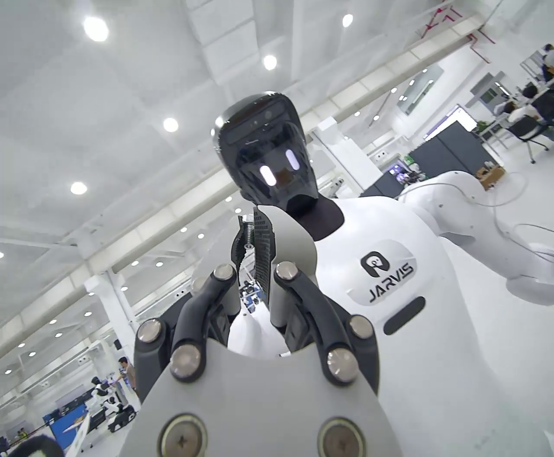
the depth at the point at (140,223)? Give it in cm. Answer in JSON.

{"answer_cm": 458.0}

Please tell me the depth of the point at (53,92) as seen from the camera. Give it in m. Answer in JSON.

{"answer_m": 2.109}

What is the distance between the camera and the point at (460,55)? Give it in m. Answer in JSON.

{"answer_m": 4.168}

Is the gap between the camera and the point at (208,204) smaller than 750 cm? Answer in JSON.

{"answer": true}

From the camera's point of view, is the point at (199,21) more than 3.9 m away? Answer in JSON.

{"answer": false}

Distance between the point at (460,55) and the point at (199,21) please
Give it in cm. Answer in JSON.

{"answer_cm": 580.0}

